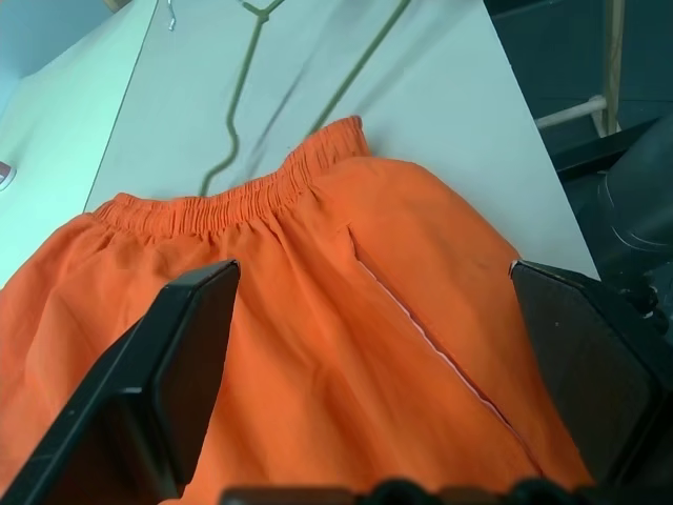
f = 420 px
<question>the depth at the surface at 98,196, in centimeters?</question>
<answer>From the lens, the surface at 98,196 is about 40.4 cm away.</answer>
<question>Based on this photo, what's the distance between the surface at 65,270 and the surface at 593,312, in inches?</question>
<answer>A straight line from the surface at 65,270 to the surface at 593,312 would be 11.8 in long.</answer>
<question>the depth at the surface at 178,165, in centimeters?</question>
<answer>The distance from the camera to the surface at 178,165 is 34.3 cm.</answer>
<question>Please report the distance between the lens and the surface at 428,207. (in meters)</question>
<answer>The surface at 428,207 lies at roughly 0.164 m from the camera.</answer>
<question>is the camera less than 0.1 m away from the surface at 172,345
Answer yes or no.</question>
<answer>yes</answer>
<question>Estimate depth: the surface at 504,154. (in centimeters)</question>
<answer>The z-distance from the camera to the surface at 504,154 is 19.6 cm.</answer>
